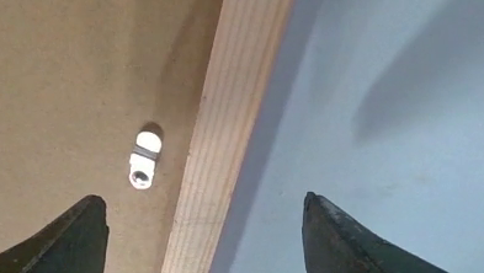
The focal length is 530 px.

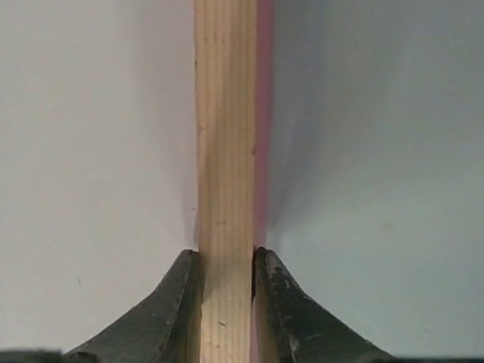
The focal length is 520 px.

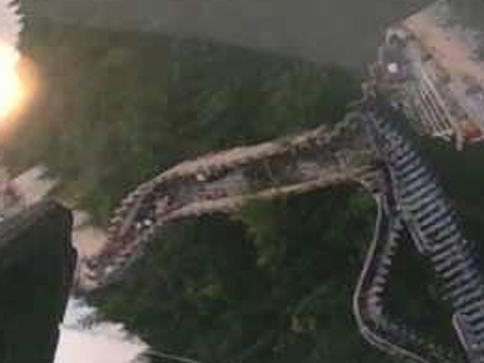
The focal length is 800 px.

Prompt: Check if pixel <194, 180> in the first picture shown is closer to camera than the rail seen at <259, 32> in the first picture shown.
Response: nope

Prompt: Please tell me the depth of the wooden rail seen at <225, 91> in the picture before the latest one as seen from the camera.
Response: Its depth is about 130 mm.

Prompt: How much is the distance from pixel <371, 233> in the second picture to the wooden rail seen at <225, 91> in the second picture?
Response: 59 mm or so.

